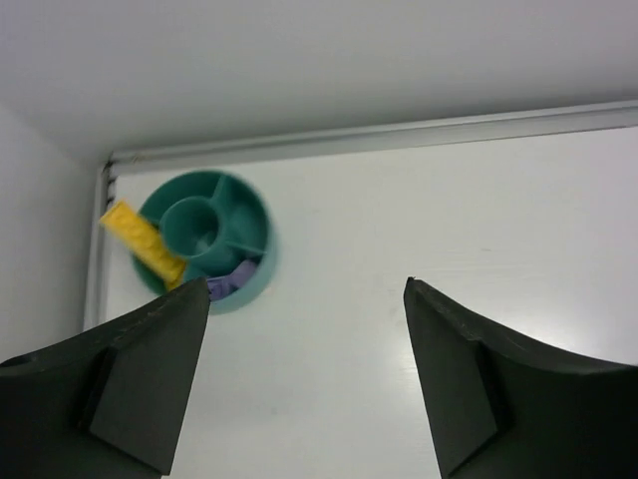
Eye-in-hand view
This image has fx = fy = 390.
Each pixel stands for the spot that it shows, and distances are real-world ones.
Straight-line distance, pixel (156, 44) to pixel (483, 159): 41.8 centimeters.
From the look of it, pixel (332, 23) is 40.2 centimeters from the camera.
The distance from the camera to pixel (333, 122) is 56.0 centimeters.
